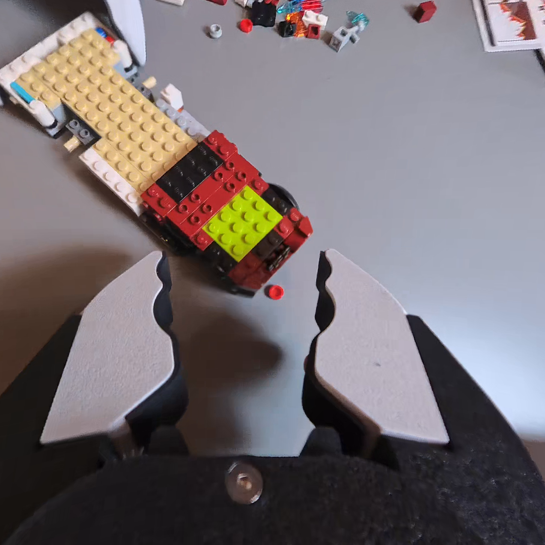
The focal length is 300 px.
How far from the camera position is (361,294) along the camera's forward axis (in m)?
0.10

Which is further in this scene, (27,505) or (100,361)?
(100,361)

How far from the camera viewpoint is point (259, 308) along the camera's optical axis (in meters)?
0.16

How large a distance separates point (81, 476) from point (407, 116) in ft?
0.78

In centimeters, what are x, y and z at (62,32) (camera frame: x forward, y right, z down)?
(15.4, -11.5, -13.1)

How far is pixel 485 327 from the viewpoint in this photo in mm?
182

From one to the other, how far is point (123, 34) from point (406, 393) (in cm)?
21.1

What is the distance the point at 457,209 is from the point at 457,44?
12.4 cm

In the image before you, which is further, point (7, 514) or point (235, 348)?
point (235, 348)

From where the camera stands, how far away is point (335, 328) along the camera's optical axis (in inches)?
3.41

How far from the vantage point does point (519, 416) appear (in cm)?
17.4

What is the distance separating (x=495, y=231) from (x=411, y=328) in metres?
0.15

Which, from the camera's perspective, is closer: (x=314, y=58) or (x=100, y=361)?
(x=100, y=361)

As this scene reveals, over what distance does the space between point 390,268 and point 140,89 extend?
174 mm

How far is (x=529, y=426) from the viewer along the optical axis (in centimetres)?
17.4

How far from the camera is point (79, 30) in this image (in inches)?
6.23

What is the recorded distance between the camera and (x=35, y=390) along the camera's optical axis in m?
0.06

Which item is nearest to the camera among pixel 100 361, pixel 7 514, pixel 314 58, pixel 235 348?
pixel 7 514

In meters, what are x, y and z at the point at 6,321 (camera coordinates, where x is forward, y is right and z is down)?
(0.141, -0.135, 0.025)

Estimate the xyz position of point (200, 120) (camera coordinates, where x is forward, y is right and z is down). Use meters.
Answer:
(0.180, -0.044, -0.093)

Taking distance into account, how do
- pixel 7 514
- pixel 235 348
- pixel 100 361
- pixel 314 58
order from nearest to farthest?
pixel 7 514, pixel 100 361, pixel 235 348, pixel 314 58

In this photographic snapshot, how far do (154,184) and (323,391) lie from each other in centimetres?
12.2

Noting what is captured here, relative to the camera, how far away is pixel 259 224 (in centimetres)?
14.7
